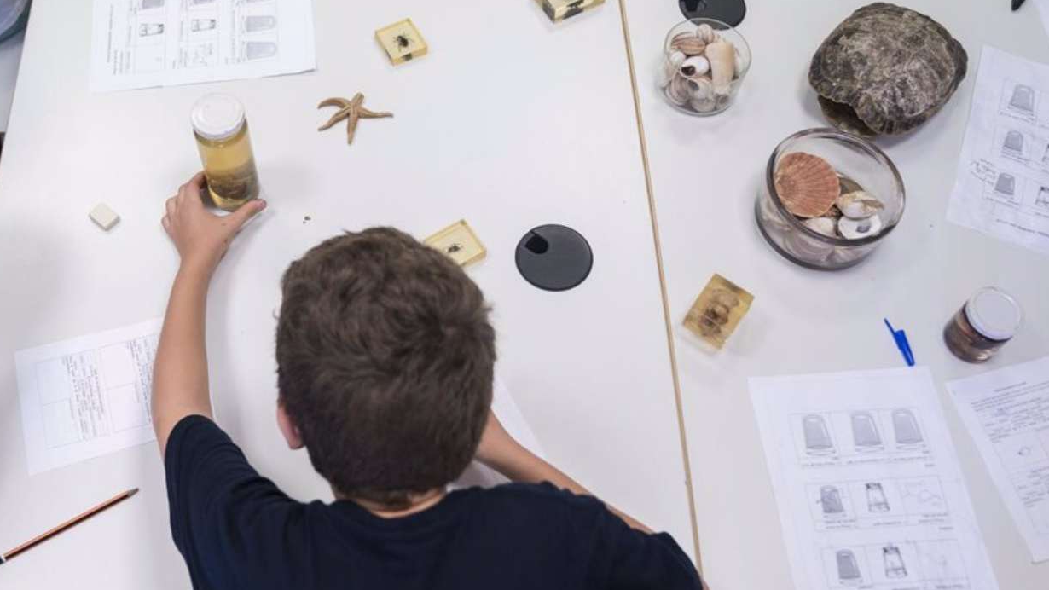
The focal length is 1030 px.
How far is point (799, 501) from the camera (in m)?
1.039
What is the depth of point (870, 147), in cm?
117.9
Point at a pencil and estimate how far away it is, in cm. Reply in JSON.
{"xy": [64, 527], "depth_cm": 104.3}
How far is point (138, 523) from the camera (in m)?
1.042
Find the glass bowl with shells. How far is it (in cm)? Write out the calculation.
Location: (829, 199)
Opposite edges: (756, 217), (899, 180)
Apparent span = sqrt((899 - 756)^2 + (217 - 180)^2) = 148 px
True span: about 16.7 cm
Depth = focal length * true span / apparent span = 1030 * 16.7 / 148 = 116.2 cm
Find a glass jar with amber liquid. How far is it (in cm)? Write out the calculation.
Location: (225, 149)
Opposite edges: (211, 93), (238, 208)
Apparent span = sqrt((238 - 211)^2 + (208 - 93)^2) = 118 px
True span: about 12.8 cm
Depth = focal length * true span / apparent span = 1030 * 12.8 / 118 = 111.7 cm
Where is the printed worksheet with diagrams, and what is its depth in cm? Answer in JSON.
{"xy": [875, 510], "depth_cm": 103.5}
